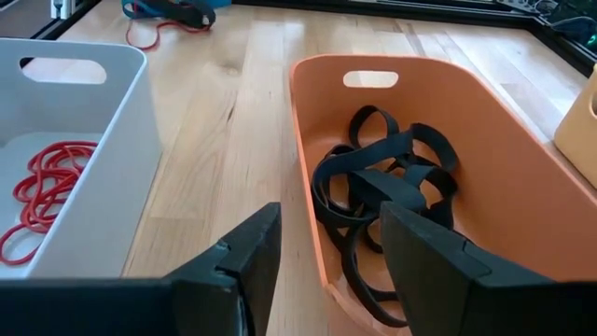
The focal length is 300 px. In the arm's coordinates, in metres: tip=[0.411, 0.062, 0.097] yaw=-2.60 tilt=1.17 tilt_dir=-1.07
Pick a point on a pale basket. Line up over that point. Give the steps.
Pale basket: pixel (122, 131)
Spot straight below the gripper: (302, 319)
Error right in the picture: about -0.106 m
Error up in the picture: about 0.068 m
Picture right, in the arm's axes = (cos(yaw), sin(yaw)) = (cos(-2.60), sin(-2.60)) = (-0.857, -0.516)
Picture up, in the arm's axes = (-sin(yaw), cos(yaw)) = (0.516, -0.857)
Move = error right * picture right + error up * picture up = -0.106 * (-0.857, -0.516) + 0.068 * (0.516, -0.857) = (0.126, -0.004) m
Goal = tip + move = (0.411, 0.062) + (0.126, -0.004) = (0.537, 0.058) m
Length of the move = sqrt(0.126^2 + (-0.004)^2) = 0.126 m
Already lined up (within 0.02 m)? 0.126 >= 0.02, so no
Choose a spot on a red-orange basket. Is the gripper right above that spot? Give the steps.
Red-orange basket: pixel (316, 121)
Spot straight below the gripper: (302, 319)
Error right in the picture: about 0.012 m
Error up in the picture: about 0.154 m
Picture right, in the arm's axes = (cos(yaw), sin(yaw)) = (cos(-2.60), sin(-2.60)) = (-0.857, -0.516)
Picture up, in the arm's axes = (-sin(yaw), cos(yaw)) = (0.516, -0.857)
Move = error right * picture right + error up * picture up = 0.012 * (-0.857, -0.516) + 0.154 * (0.516, -0.857) = (0.069, -0.138) m
Goal = tip + move = (0.411, 0.062) + (0.069, -0.138) = (0.480, -0.076) m
Length of the move = sqrt(0.069^2 + (-0.138)^2) = 0.154 m
Lined up (within 0.02 m)? 0.154 >= 0.02, so no
